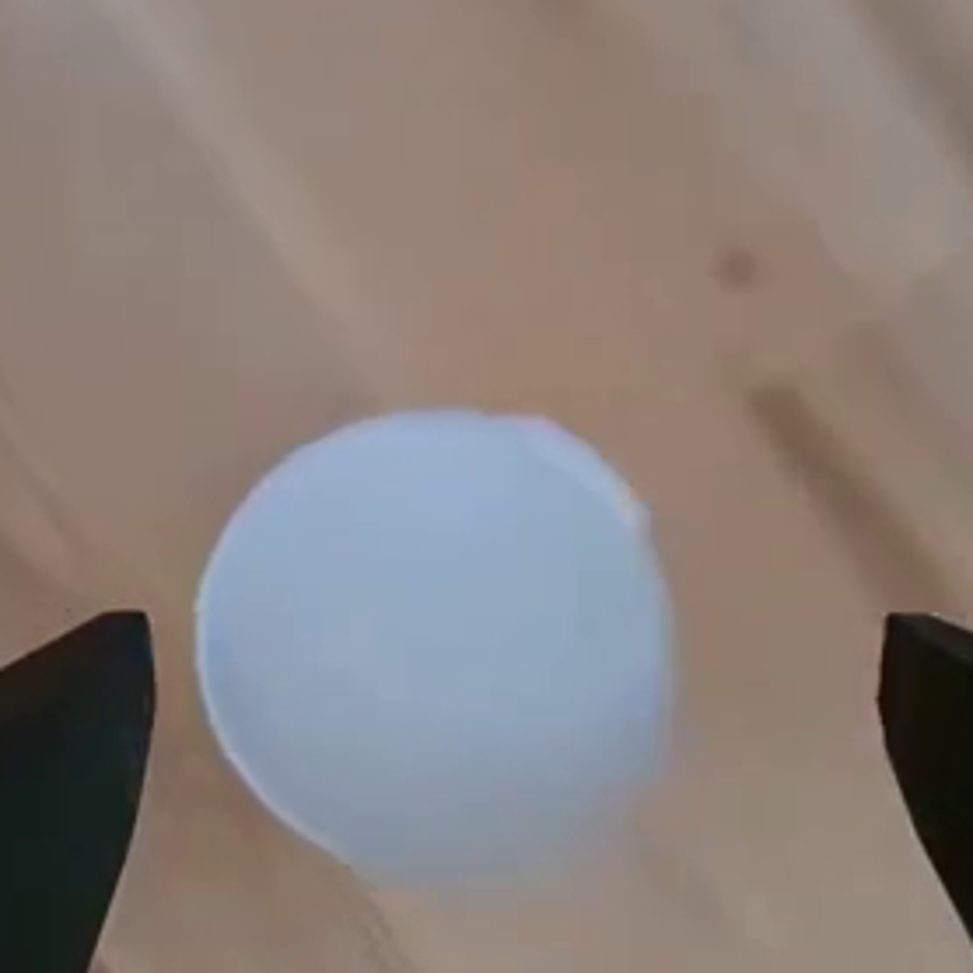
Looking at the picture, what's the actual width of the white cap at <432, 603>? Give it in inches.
Probably around 1.7 in.
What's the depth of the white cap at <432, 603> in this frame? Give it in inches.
Maybe 4.1 in.
